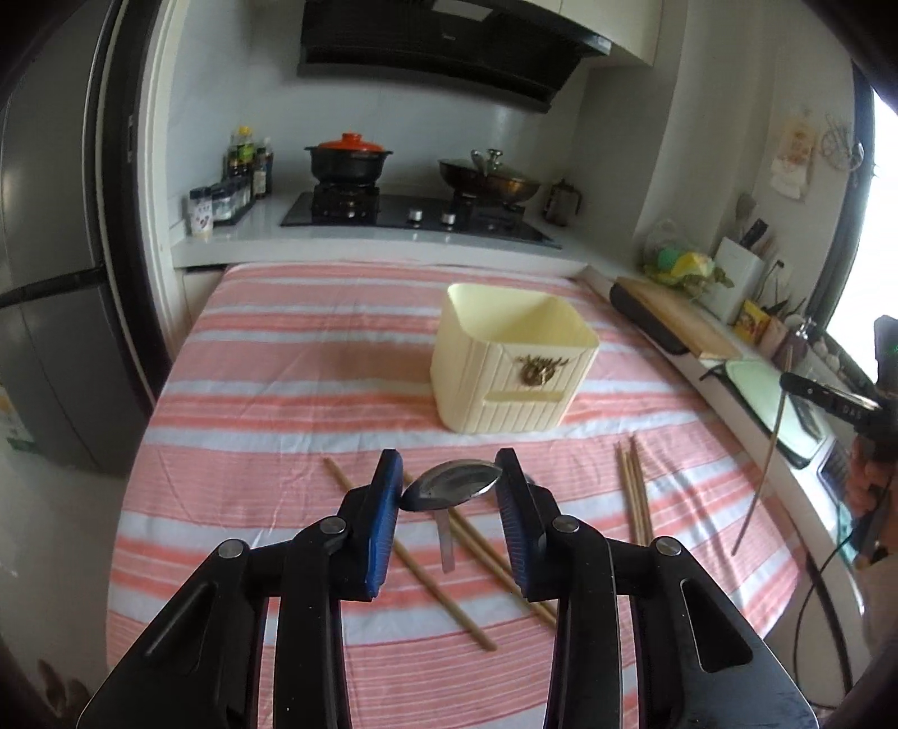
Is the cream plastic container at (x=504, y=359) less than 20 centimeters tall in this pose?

Yes.

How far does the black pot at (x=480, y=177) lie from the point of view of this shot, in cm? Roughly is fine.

Approx. 82 centimeters.

